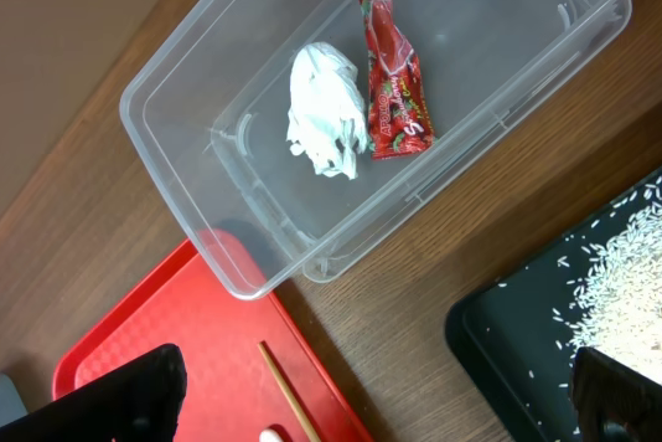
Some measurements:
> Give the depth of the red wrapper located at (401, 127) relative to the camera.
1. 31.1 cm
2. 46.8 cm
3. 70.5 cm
1
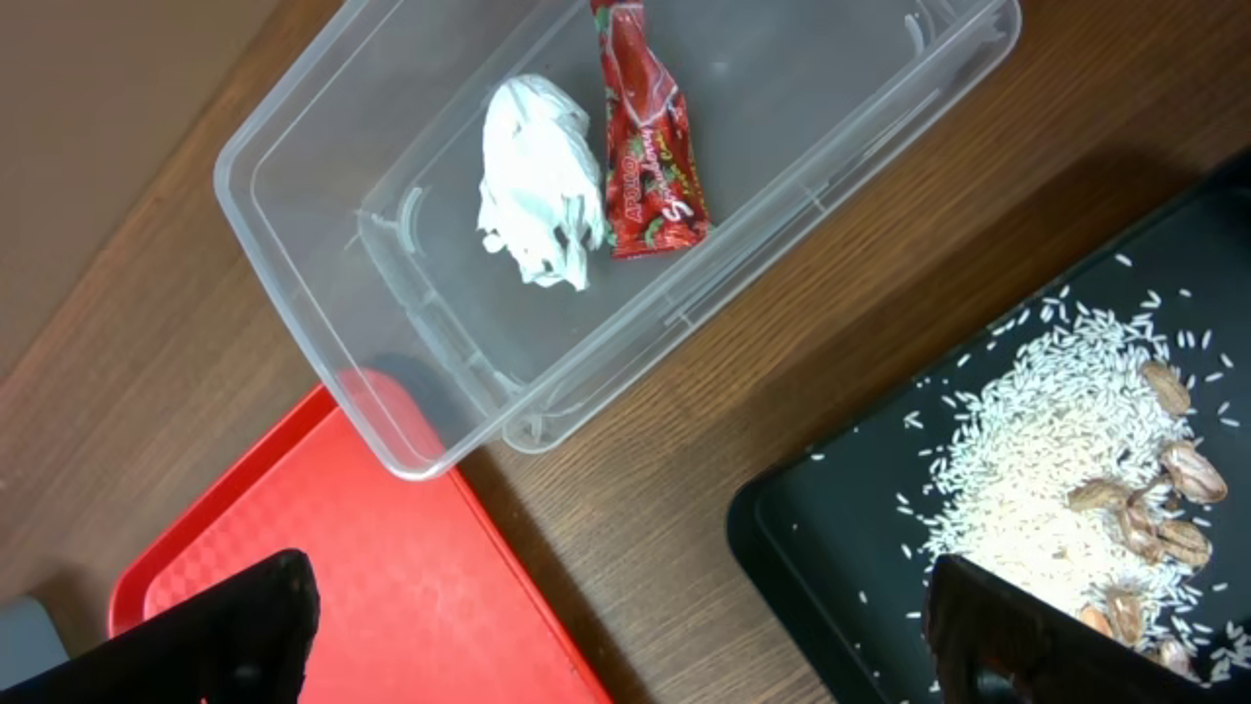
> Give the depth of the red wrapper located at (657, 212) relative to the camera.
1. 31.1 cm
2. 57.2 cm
1
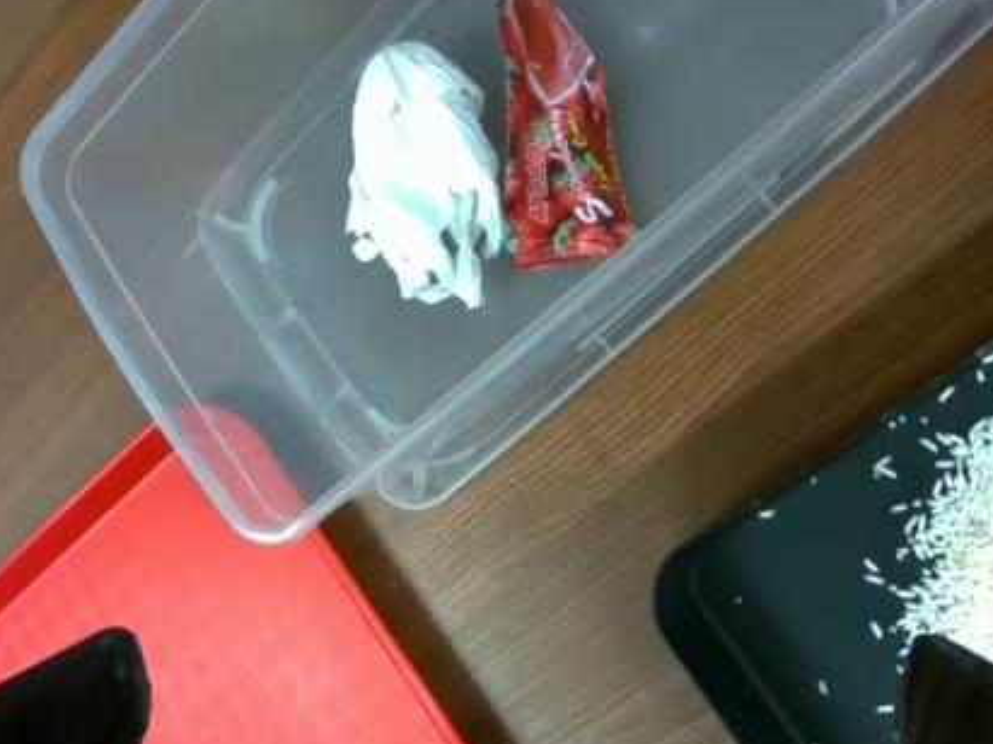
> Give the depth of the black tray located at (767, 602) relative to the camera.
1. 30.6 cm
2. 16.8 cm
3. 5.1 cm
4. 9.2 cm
1
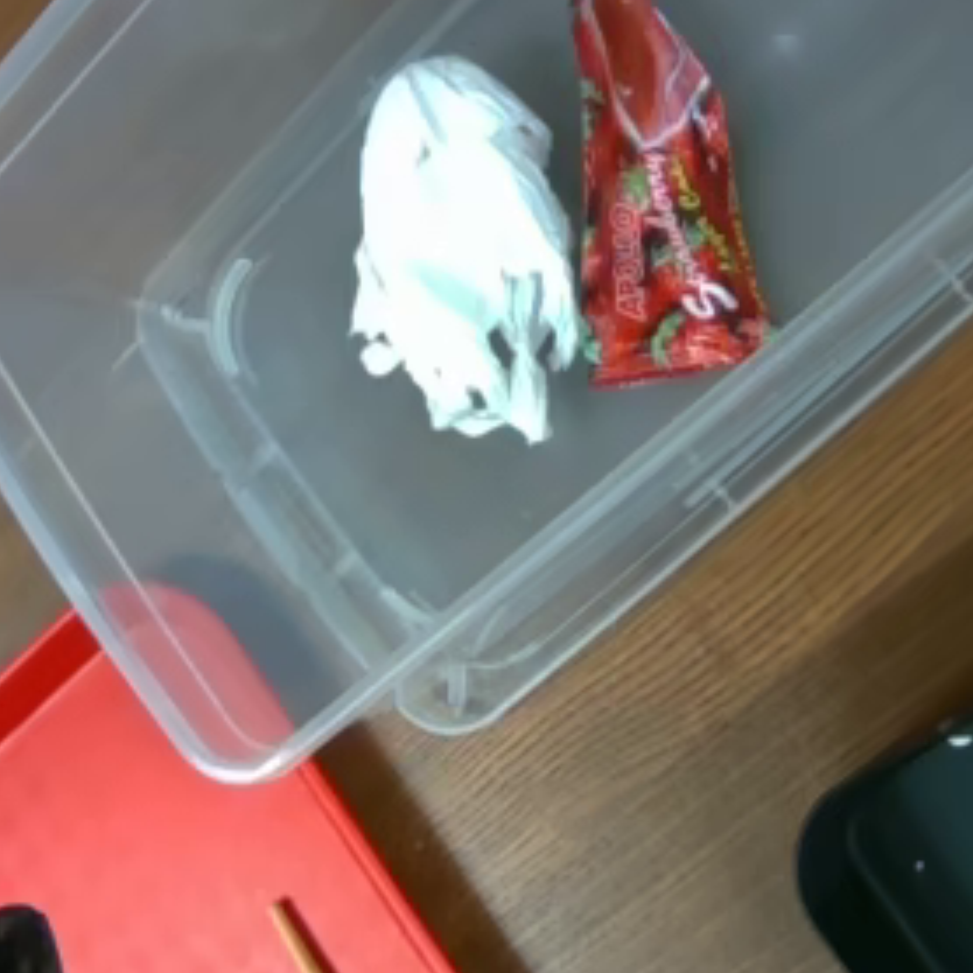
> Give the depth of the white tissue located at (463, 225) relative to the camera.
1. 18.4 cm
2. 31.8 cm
2
